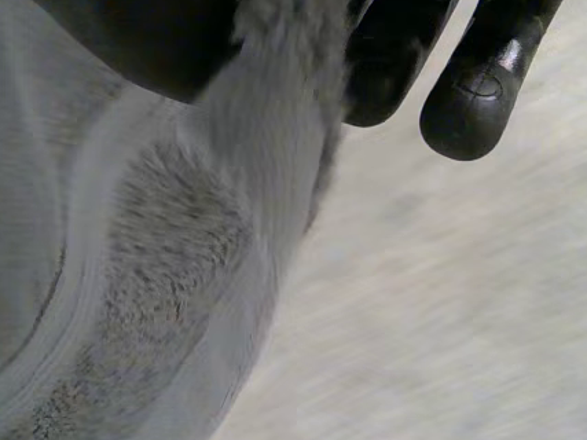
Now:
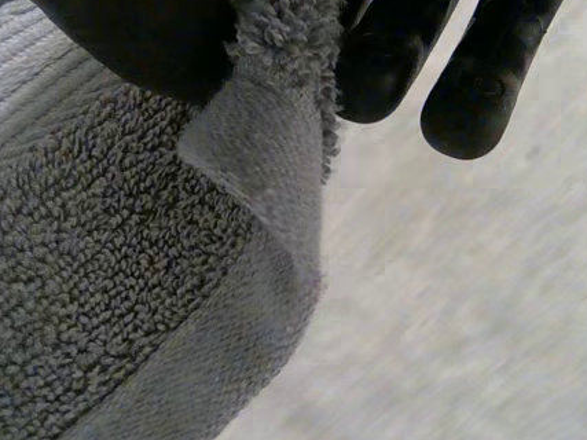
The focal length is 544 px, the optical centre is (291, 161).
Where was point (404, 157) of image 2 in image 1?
[504, 207]
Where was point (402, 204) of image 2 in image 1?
[496, 262]
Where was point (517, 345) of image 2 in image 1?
out of view
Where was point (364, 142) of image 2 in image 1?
[457, 183]
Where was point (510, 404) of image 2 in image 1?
out of view
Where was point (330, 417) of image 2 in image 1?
out of view
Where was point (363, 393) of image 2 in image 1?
out of view
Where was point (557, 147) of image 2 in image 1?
out of view
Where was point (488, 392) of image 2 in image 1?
out of view
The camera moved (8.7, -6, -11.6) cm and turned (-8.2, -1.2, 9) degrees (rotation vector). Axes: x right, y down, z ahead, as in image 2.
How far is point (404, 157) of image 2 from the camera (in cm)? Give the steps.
Match in image 1: (504, 207)
Lens distortion: small
Corrected for the turn = (504, 207) rotated by (8.2, 1.2, -9) degrees = (516, 94)
Parallax in x = 516 − 404 = 112 px
Pixels from centre = 516 − 291 = 225 px
Depth = (focal length × move right − pixels from centre × move ahead) ÷ parallax = (544 × 8.7 − 225 × (-11.6)) ÷ 112 = (4732.8 − (-2610)) ÷ 112 = 7342.8 ÷ 112 = 65.6 cm
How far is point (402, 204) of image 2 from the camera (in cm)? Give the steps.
Match in image 1: (496, 262)
Lens distortion: small
Corrected for the turn = (496, 262) rotated by (8.2, 1.2, -9) degrees = (514, 150)
Parallax in x = 514 − 402 = 112 px
Pixels from centre = 514 − 291 = 223 px
Depth = (focal length × move right − pixels from centre × move ahead) ÷ parallax = (544 × 8.7 − 223 × (-11.6)) ÷ 112 = (4732.8 − (-2586.8)) ÷ 112 = 7319.6 ÷ 112 = 65.4 cm
